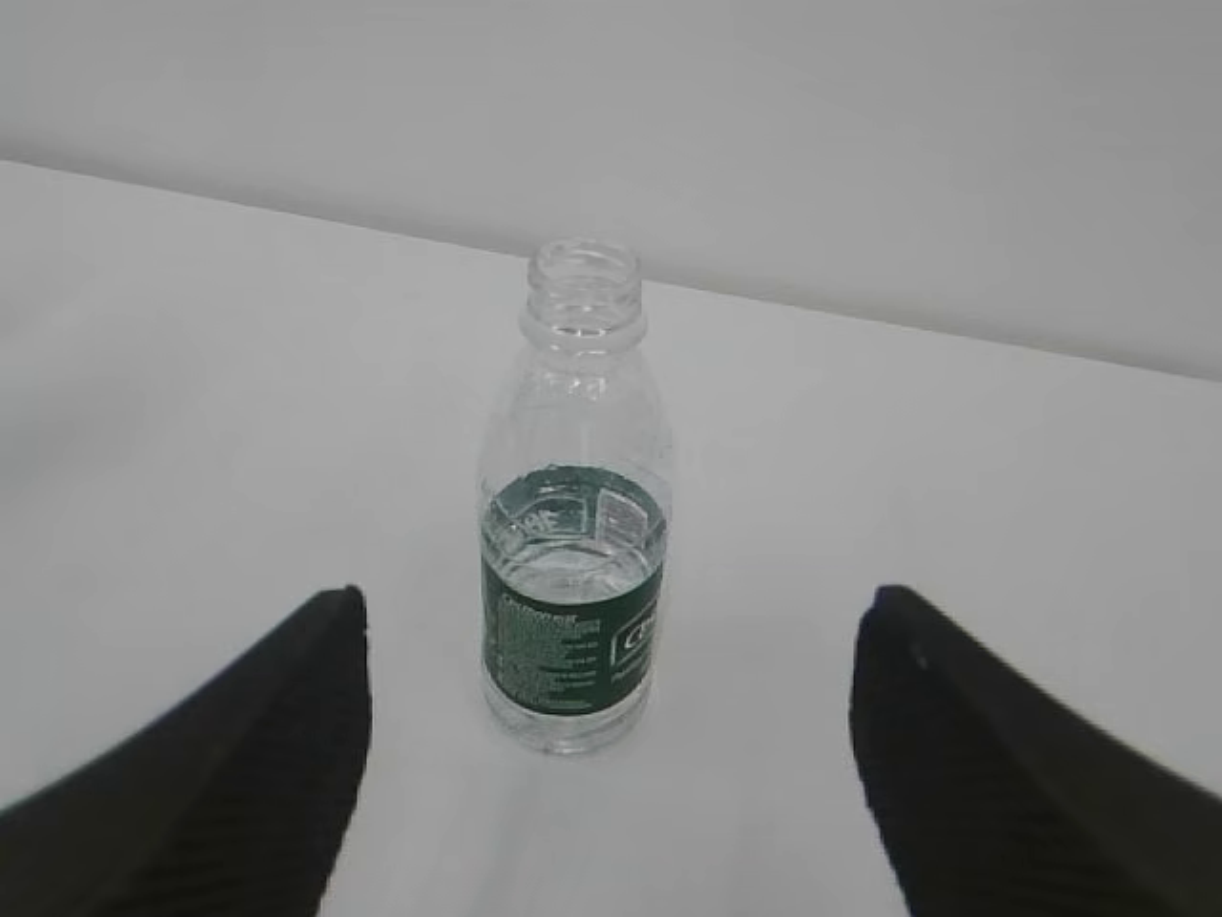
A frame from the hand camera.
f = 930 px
> How far should the jaws open to grab the bottle?
57 millimeters
